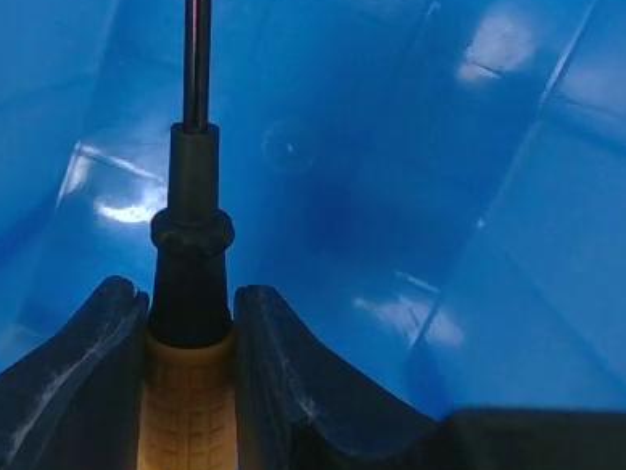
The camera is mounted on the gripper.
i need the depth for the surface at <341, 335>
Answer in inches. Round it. About 9 in.
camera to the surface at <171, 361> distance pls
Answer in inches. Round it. Estimated at 5 in.
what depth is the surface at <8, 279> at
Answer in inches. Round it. About 8 in from the camera.
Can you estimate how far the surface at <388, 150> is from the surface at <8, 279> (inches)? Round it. It's about 5 in.
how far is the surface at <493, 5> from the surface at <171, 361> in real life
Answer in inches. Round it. About 5 in, straight-line.
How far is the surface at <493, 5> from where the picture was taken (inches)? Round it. Depth: 8 in.
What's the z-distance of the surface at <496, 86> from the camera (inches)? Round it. Depth: 8 in.
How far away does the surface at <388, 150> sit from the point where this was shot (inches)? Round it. Somewhere near 8 in.
